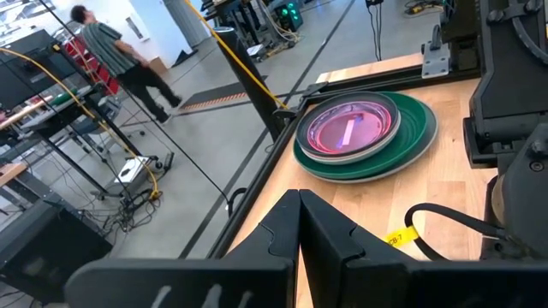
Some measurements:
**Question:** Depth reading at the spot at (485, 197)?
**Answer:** 0.37 metres

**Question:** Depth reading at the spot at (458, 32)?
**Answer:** 0.52 metres

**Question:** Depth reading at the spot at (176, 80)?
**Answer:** 6.05 metres

